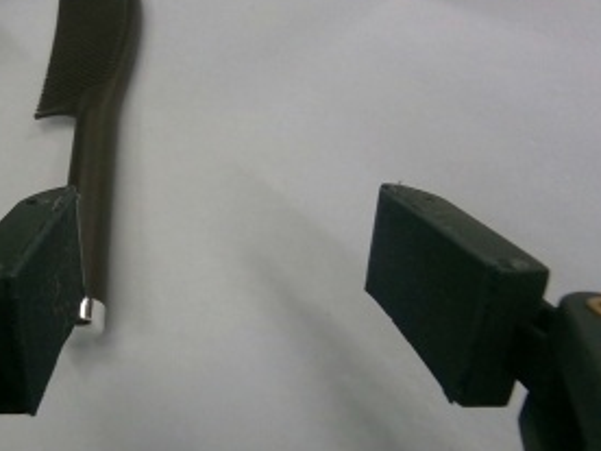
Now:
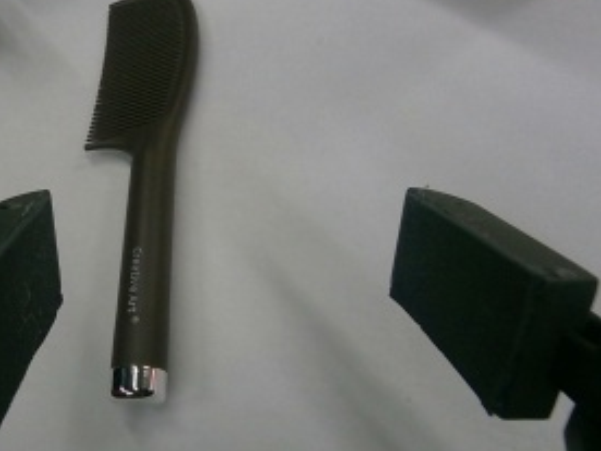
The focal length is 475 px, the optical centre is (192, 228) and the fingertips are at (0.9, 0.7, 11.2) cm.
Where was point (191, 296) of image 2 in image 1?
[132, 241]
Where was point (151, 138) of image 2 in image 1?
[93, 101]
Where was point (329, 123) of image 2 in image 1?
[260, 78]
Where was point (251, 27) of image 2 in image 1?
out of view
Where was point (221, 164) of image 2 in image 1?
[160, 122]
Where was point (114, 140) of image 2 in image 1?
[60, 107]
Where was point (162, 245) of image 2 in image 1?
[102, 193]
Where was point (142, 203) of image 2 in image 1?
[83, 157]
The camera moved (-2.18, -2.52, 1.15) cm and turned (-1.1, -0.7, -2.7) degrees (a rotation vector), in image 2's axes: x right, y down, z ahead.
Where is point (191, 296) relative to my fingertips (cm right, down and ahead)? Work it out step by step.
Same point in image 1: (132, 241)
Lens distortion: small
Without the rotation = (132, 241) rotated by (1.1, 0.7, 2.7) degrees = (138, 229)
Shift in y = 229 - 296 = -67 px
Pixels from centre = 229 - 228 = 1 px
Depth = (focal length * move down - pixels from centre * move ahead) / shift = (475 * (-2.52) - 1 * 1.15) / (-67) = (-1197 - 1.15) / (-67) = -1198.15 / (-67) = 17.9 cm
Right of the camera = (x - centre x) * depth / focal length = (191 - 192) * 17.9 / 475 = 0.0 cm
Down from the camera = (y - centre y) * depth / focal length = (296 - 228) * 17.9 / 475 = 2.6 cm
Offset = (right, down, depth) - fingertips = (0.0, 2.6, 17.9) - (0.9, 0.7, 11.2) = (-0.9, 1.9, 6.7) cm
Between the fingers? no
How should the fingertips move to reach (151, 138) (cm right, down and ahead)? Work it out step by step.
Same point in image 1: (93, 101)
Lens distortion: small
Without the rotation = (93, 101) rotated by (1.1, 0.7, 2.7) degrees = (105, 87)
Shift in y = 87 - 138 = -51 px
Pixels from centre = 87 - 228 = -141 px
Depth = (focal length * move down - pixels from centre * move ahead) / shift = (475 * (-2.52) - (-141) * 1.15) / (-51) = (-1197 - (-162.15)) / (-51) = -1034.85 / (-51) = 20.3 cm
Right of the camera = (x - centre x) * depth / focal length = (151 - 192) * 20.3 / 475 = -1.8 cm
Down from the camera = (y - centre y) * depth / focal length = (138 - 228) * 20.3 / 475 = -3.8 cm
Offset = (right, down, depth) - fingertips = (-1.8, -3.8, 20.3) - (0.9, 0.7, 11.2) = (-2.7, -4.5, 9.1) cm
Between the fingers? no
